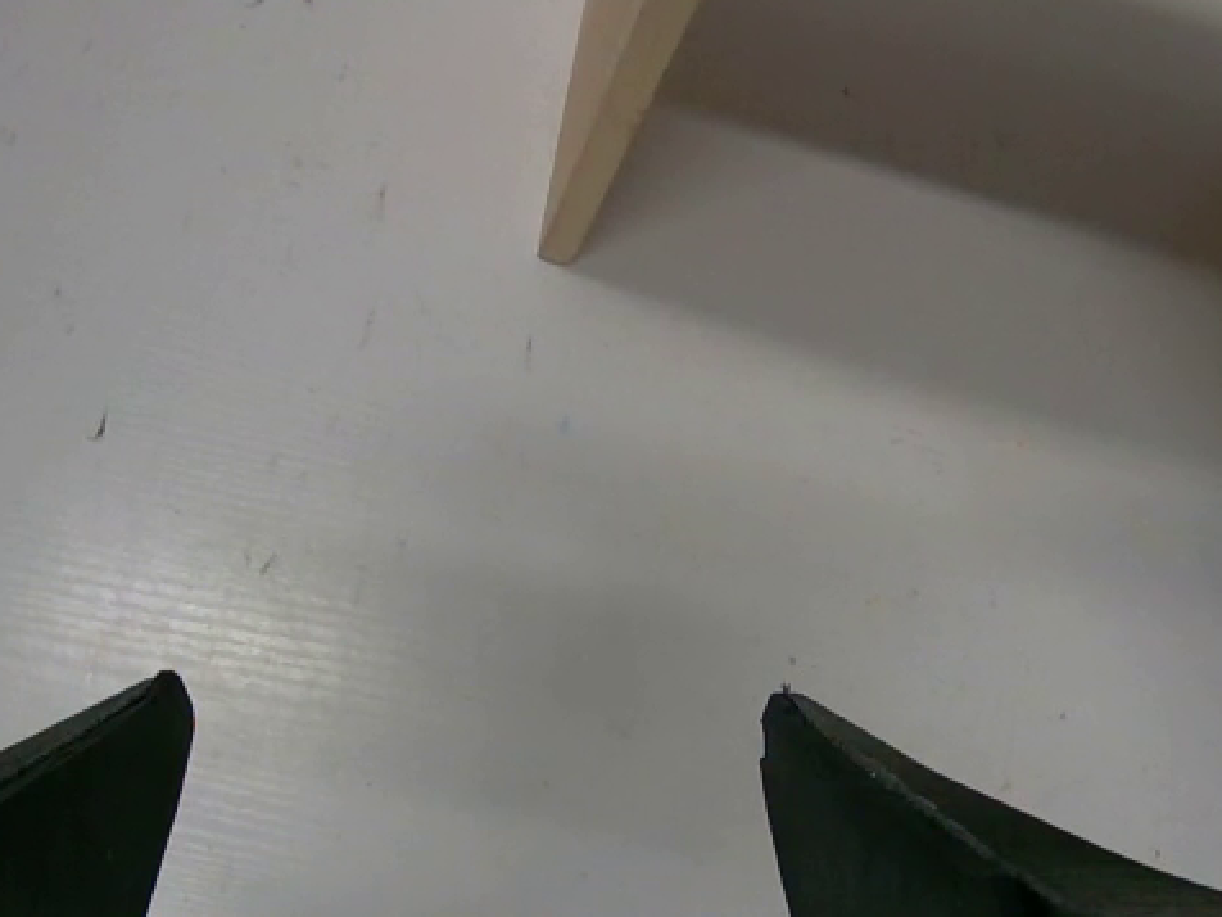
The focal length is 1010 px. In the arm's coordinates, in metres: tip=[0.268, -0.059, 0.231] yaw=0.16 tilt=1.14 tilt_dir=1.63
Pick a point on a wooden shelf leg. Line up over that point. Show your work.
Wooden shelf leg: pixel (637, 6)
Spot straight below the gripper: (362, 784)
Error right in the image ≈ 0.058 m
Error up in the image ≈ 0.215 m
Image right, in the arm's axes = (cos(yaw), sin(yaw)) = (cos(0.16), sin(0.16)) = (0.987, 0.159)
Image up, in the arm's axes = (-sin(yaw), cos(yaw)) = (-0.159, 0.987)
Move = error right × image right + error up × image up = 0.058 × (0.987, 0.159) + 0.215 × (-0.159, 0.987) = (0.023, 0.221) m
New position = tip + move = (0.268, -0.059) + (0.023, 0.221) = (0.291, 0.162) m
Length of the move = √(0.023² + 0.221²) = 0.222 m
Lined up before the move (within 0.02 m)? 0.222 ≥ 0.02, so no
